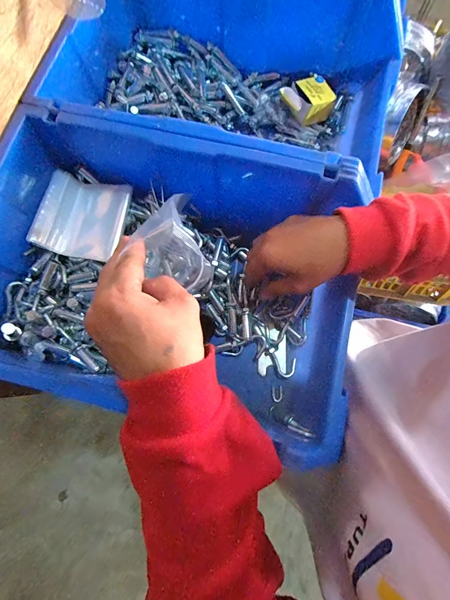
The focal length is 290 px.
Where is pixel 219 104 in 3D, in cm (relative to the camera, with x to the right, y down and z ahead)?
(-0.9, -33.5, 50.5)

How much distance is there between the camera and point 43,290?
36.1 centimetres

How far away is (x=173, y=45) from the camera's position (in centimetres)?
48.7

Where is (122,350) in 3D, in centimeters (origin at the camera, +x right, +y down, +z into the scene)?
(-7.1, 3.5, 20.4)

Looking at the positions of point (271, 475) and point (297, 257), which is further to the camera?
point (297, 257)

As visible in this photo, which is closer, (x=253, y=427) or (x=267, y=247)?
(x=253, y=427)

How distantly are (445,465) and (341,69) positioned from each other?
558 mm

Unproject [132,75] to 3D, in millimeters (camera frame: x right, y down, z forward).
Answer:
(-142, -345, 451)

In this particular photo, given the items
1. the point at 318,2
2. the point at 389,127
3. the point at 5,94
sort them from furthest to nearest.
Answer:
the point at 389,127
the point at 318,2
the point at 5,94

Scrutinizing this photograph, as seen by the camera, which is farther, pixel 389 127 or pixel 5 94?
pixel 389 127

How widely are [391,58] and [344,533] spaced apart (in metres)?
0.61

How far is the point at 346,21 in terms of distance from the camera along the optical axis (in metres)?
0.41

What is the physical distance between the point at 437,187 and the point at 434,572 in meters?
0.65

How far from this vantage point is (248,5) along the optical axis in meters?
0.43

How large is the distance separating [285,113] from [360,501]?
0.54 m

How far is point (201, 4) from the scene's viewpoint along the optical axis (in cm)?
44.4

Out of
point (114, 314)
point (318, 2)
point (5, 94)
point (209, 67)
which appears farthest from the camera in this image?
point (209, 67)

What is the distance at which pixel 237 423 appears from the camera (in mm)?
244

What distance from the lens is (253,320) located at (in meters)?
0.42

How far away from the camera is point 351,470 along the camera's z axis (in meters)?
0.29

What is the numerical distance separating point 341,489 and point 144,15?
2.295 ft

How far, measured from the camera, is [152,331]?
8.03 inches

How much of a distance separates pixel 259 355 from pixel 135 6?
0.56m
